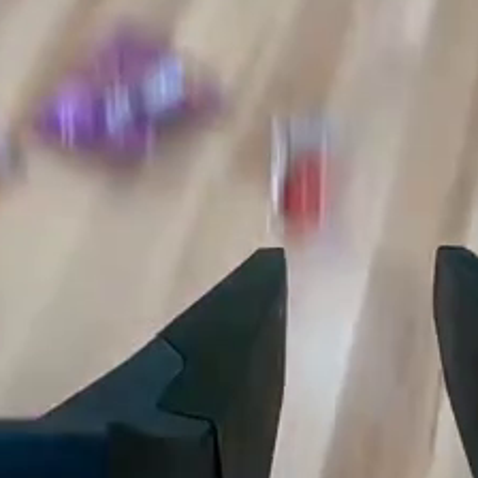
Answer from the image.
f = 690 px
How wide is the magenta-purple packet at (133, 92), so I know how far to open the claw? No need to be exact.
~8 cm
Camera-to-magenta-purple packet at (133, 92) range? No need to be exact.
~36 cm
